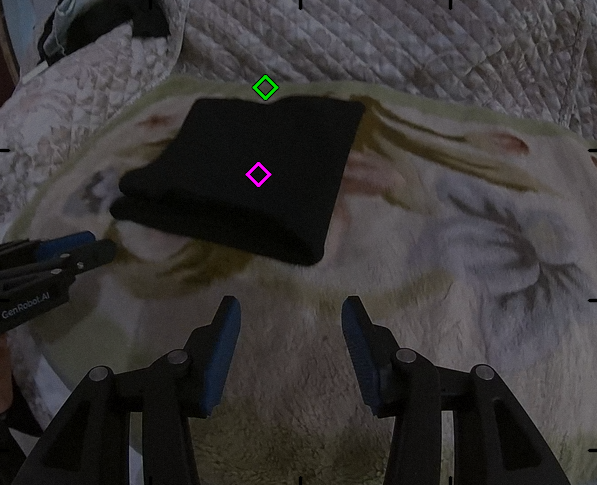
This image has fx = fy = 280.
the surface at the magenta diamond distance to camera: 0.17 m
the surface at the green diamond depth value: 0.40 m
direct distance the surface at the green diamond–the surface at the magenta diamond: 0.32 m
